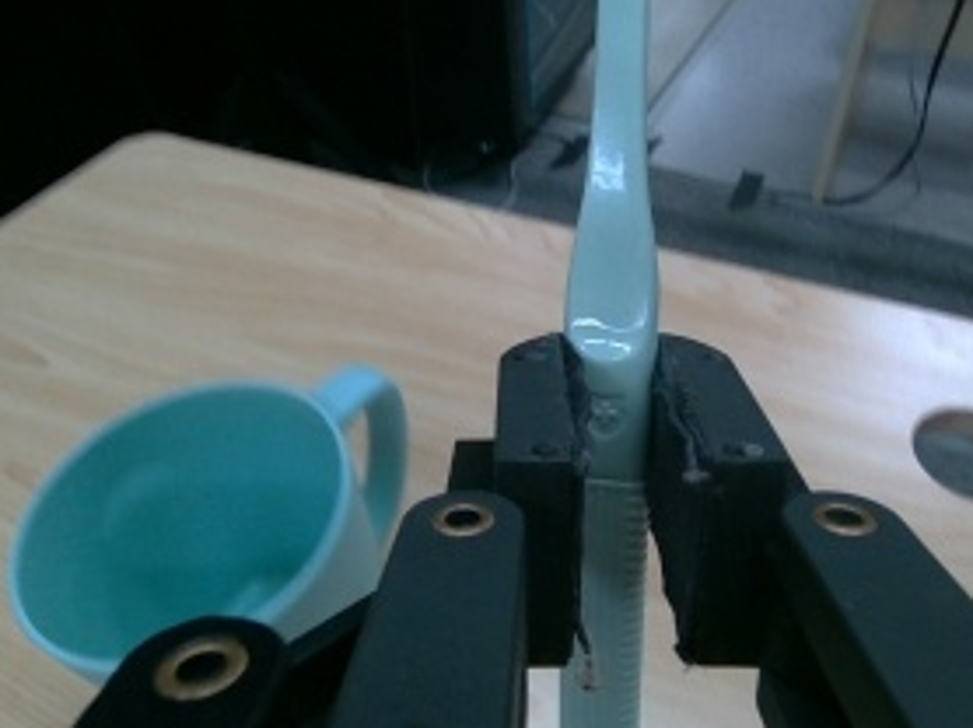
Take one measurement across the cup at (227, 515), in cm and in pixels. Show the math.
Actual span ≈ 11.9 cm
Edge pixels: (9, 567), (404, 474)
Apparent span = √((404 − 9)² + (567 − 474)²) = 406 px
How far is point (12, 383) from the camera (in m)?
0.372
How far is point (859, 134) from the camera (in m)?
1.701
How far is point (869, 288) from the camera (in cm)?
134.9
